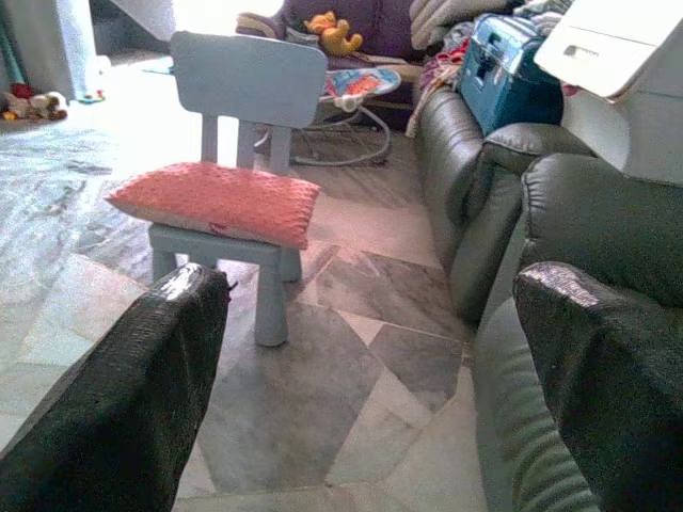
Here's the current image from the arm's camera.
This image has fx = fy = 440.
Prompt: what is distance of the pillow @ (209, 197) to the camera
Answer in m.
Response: 0.919 meters or so.

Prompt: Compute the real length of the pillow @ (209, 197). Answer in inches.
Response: It's about 15.9 inches long.

